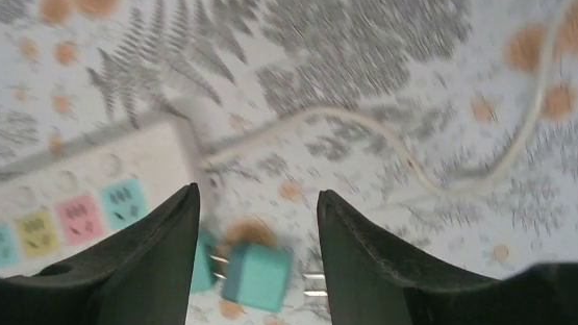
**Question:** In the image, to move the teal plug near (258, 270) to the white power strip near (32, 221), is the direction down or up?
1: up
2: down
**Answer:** 1

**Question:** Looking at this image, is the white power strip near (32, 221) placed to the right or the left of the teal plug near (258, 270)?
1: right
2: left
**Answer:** 2

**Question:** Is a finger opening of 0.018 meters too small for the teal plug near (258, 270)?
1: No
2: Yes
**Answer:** 2

